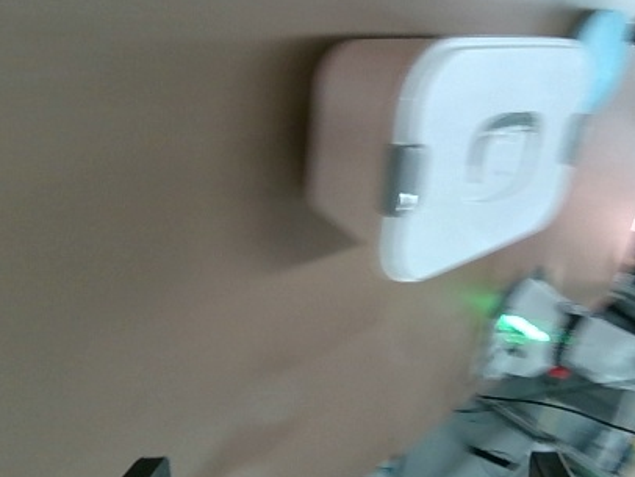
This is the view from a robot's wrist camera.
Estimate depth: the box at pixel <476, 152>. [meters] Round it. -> Approximately 0.57 m.
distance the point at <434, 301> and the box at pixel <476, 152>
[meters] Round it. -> My estimate is 0.44 m.
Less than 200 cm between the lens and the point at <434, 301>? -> Yes
